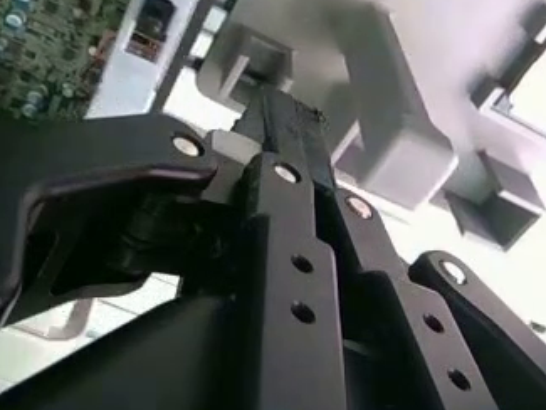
1. Depth-wise, which is further back, the point at (273, 402) or the point at (432, 105)?
The point at (432, 105)
2. Tell me the distance between the camera and the point at (227, 17). Use inches.
About 14 in
3. What's the z-distance of the point at (140, 21) from the camera in inches?
About 7 in
4. Please give distance of the point at (530, 387) from the point at (273, 402). Use inches.
About 2 in
